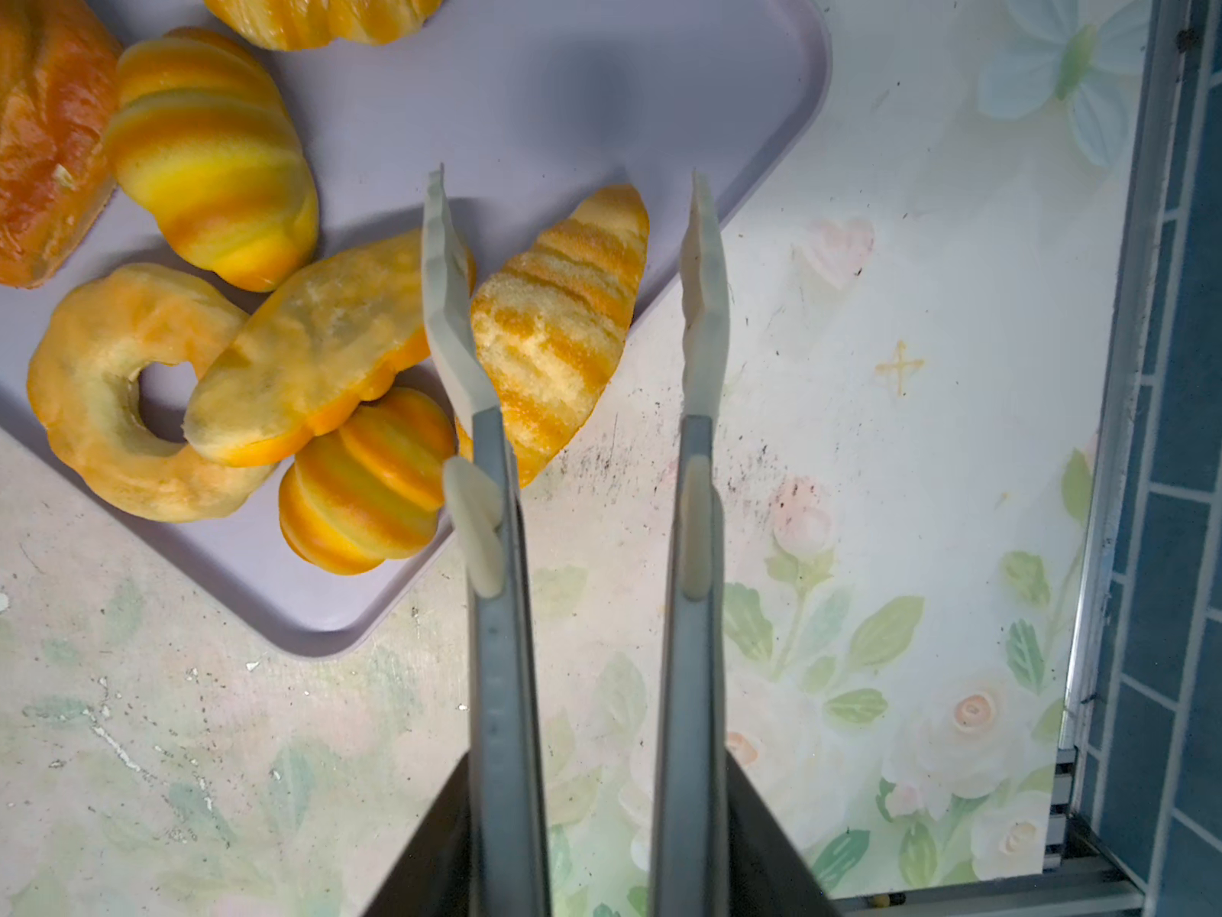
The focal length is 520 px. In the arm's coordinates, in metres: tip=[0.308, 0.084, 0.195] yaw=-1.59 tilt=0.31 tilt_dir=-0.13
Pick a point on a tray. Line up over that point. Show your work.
Tray: pixel (558, 96)
Going straight down, the gripper lands at: (570, 523)
Error right in the picture ≈ -0.005 m
Error up in the picture ≈ 0.190 m
Picture right, in the arm's axes = (cos(yaw), sin(yaw)) = (cos(-1.59), sin(-1.59)) = (-0.019, -1.000)
Picture up, in the arm's axes = (-sin(yaw), cos(yaw)) = (1.000, -0.019)
Move = error right · picture right + error up · picture up = -0.005 · (-0.019, -1.000) + 0.190 · (1.000, -0.019) = (0.190, 0.001) m
Goal = tip + move = (0.308, 0.084) + (0.190, 0.001) = (0.498, 0.085) m
Distance to move = √(0.190² + 0.001²) = 0.190 m
Lined up already (within 0.02 m)? 0.190 ≥ 0.02, so no
